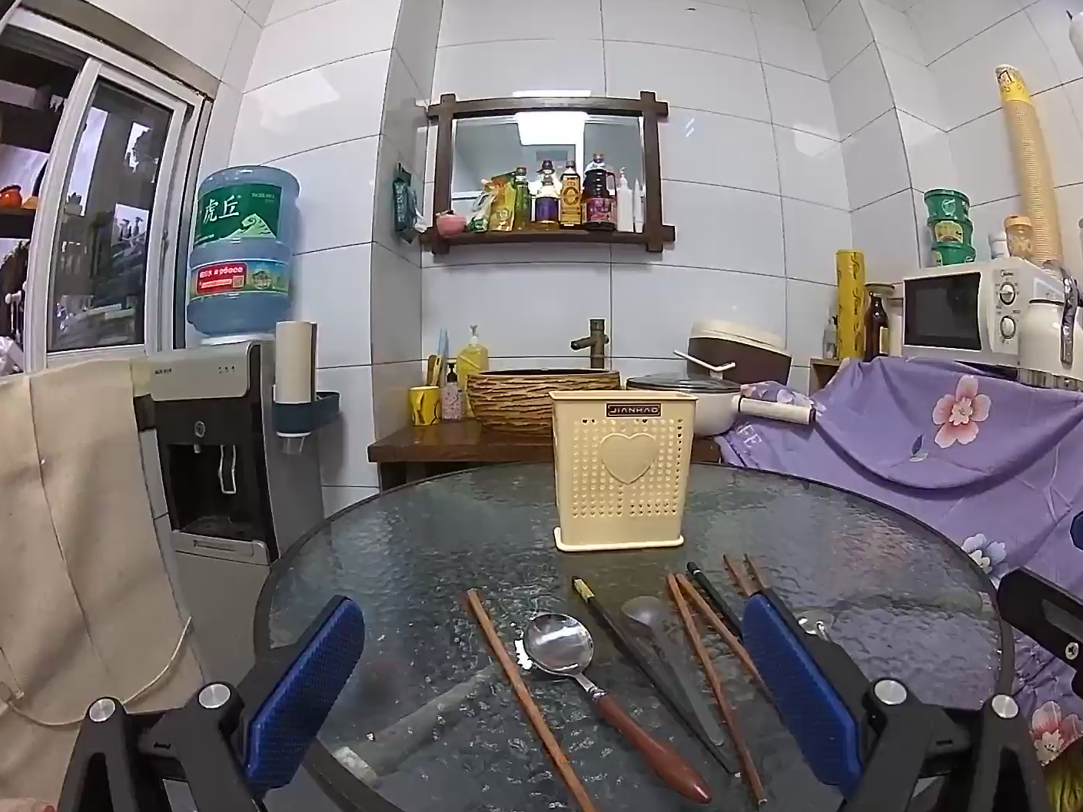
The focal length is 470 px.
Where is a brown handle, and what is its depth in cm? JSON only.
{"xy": [669, 767], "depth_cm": 18.6}
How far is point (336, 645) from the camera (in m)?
0.093
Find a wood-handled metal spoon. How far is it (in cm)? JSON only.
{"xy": [557, 641], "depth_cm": 28.7}
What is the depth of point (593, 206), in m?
1.213
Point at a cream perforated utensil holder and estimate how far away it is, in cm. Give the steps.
Pixel: (622, 444)
Endpoints: (623, 390), (626, 548)
Span in pixels = √((626 − 623)² + (548 − 390)²) = 158 px
True span ≈ 16.1 cm
Depth = focal length × true span / span in pixels = 470 × 16.1 / 158 = 47.9 cm
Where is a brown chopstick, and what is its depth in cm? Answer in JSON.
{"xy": [562, 763], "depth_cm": 20.1}
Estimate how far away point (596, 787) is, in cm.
19.0
